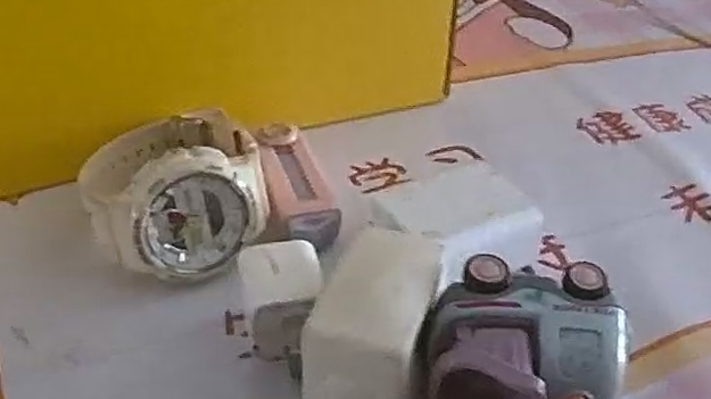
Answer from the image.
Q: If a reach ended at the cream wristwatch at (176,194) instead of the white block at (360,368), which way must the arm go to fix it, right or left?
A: right
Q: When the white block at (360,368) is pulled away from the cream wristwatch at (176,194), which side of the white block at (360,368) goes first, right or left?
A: right
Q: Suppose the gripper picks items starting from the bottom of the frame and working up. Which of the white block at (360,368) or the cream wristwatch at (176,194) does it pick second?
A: the cream wristwatch
